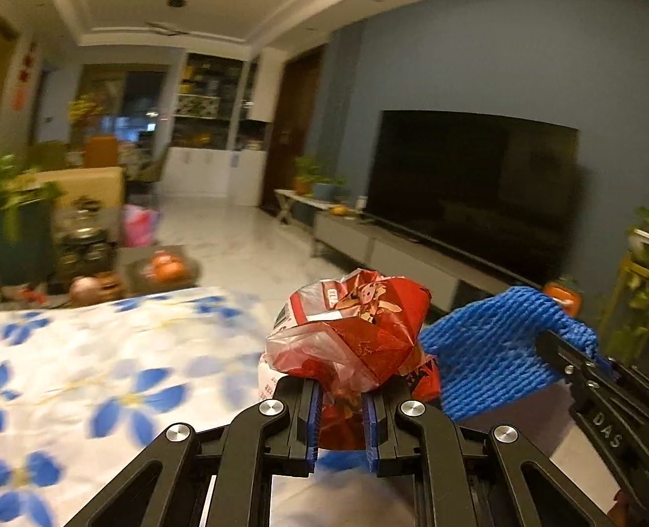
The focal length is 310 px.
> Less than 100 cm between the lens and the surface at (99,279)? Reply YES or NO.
YES.
